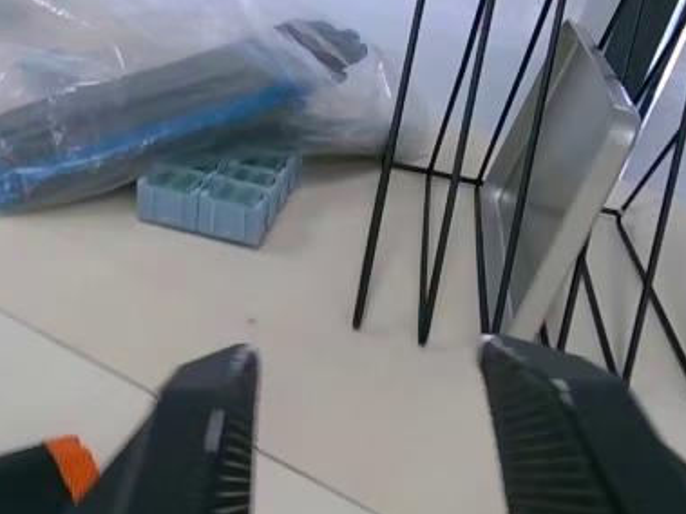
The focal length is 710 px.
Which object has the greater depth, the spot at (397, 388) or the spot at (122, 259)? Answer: The spot at (122, 259) sits farther back.
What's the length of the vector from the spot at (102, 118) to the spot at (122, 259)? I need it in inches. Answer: I'd say 3.4 inches.
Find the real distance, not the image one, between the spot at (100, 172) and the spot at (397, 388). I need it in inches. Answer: Estimated: 7.1 inches.
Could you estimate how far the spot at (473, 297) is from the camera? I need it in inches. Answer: The camera is 13.1 inches from the spot at (473, 297).
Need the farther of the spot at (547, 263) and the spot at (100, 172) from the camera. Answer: The spot at (100, 172) lies farther out.
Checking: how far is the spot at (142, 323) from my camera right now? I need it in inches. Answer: Roughly 10.6 inches.
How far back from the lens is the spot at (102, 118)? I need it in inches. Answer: About 13.9 inches.
